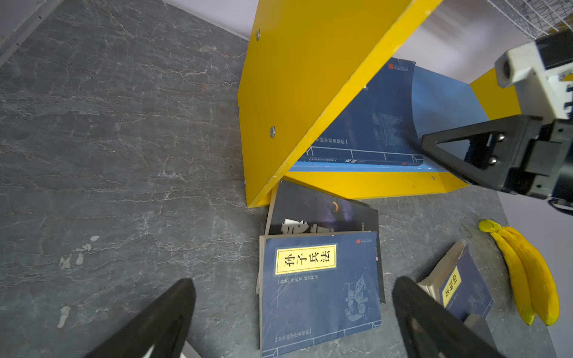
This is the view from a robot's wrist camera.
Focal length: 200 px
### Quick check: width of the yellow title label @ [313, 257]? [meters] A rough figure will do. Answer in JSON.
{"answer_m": 0.03}

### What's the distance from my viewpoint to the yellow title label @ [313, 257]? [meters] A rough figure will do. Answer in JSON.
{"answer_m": 0.28}

